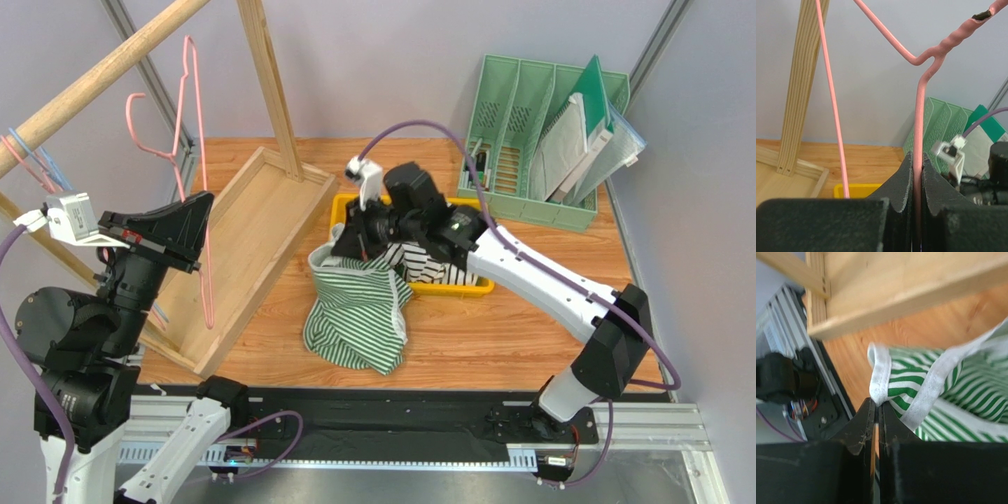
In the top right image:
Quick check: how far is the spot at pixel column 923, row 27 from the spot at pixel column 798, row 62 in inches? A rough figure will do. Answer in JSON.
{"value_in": 16}
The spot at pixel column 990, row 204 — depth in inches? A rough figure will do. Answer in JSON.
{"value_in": 13}
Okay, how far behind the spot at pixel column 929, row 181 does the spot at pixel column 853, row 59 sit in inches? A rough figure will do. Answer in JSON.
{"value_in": 26}
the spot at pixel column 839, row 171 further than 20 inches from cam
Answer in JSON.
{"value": true}
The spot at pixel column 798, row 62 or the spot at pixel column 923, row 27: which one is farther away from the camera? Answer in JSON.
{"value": "spot at pixel column 923, row 27"}
